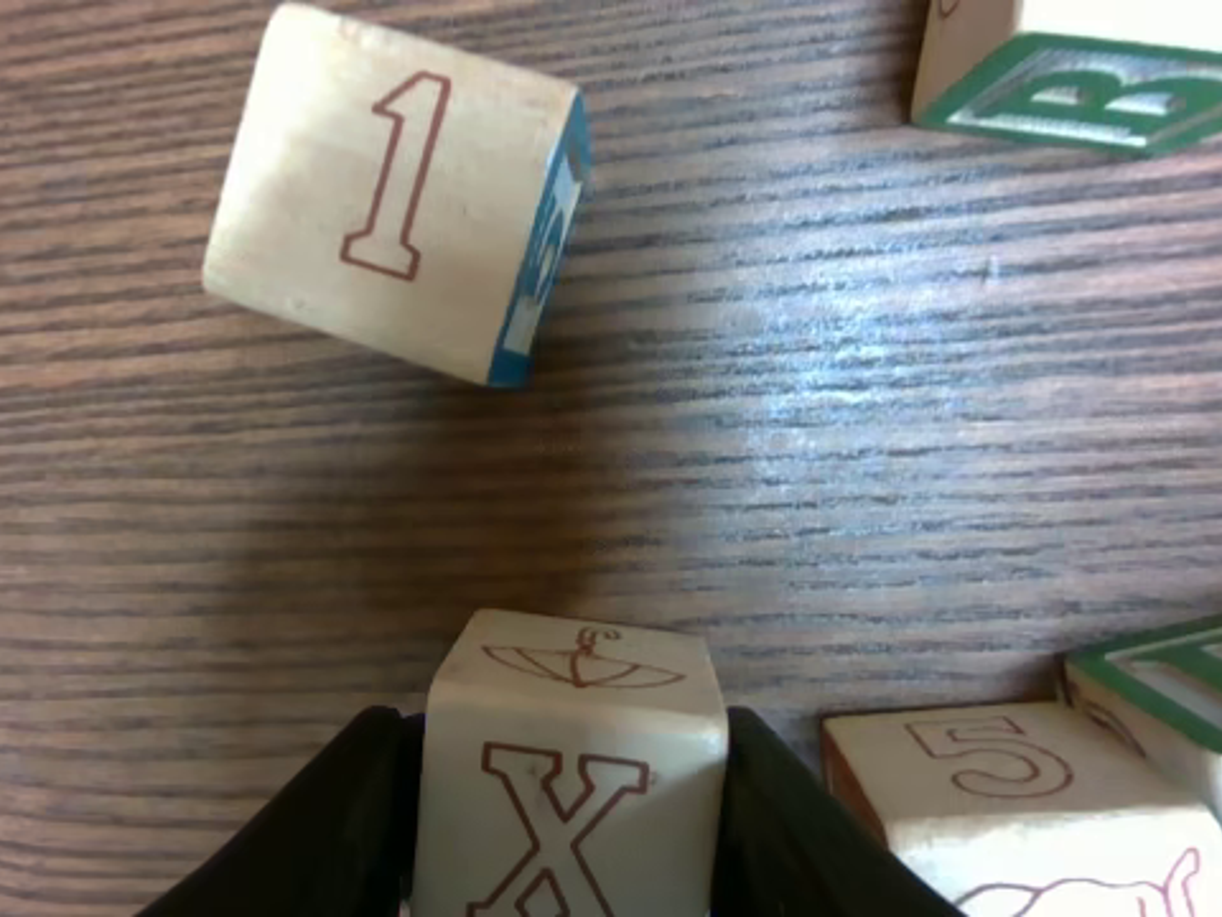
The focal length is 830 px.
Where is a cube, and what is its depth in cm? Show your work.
Pixel: (576, 714)
Edge pixels: (422, 760), (722, 785)
Size in pixels = sqrt((722 - 422)**2 + (785 - 760)**2) = 301 px
Actual size ~ 2.9 cm
Depth = focal length * actual size / size in pixels = 830 * 2.9 / 301 = 8.0 cm
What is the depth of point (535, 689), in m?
0.083
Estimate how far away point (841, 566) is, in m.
0.110
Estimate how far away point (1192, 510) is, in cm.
10.5
